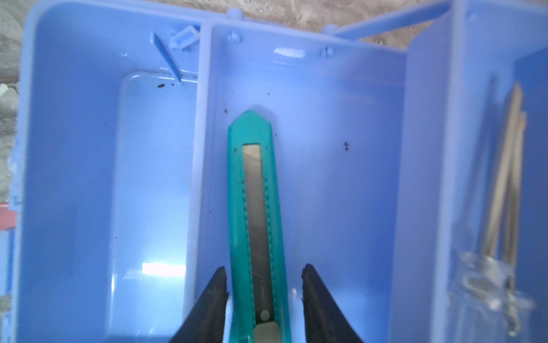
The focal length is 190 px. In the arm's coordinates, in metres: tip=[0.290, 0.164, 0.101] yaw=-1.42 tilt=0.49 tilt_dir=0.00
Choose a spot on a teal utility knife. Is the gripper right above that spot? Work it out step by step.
Teal utility knife: pixel (257, 260)
Where the gripper would land: (258, 277)
Gap right in the picture ~ -0.001 m
Gap up in the picture ~ 0.008 m
Picture right, in the arm's axes = (cos(yaw), sin(yaw)) = (cos(-1.42), sin(-1.42)) = (0.150, -0.989)
Picture up, in the arm's axes = (-sin(yaw), cos(yaw)) = (0.989, 0.150)
Move = gap right * picture right + gap up * picture up = -0.001 * (0.150, -0.989) + 0.008 * (0.989, 0.150) = (0.008, 0.002) m
Target = tip + move = (0.290, 0.164) + (0.008, 0.002) = (0.298, 0.166) m
Distance to move = sqrt(0.008**2 + 0.002**2) = 0.008 m
Lined up (within 0.02 m)? 0.008 < 0.02, so yes
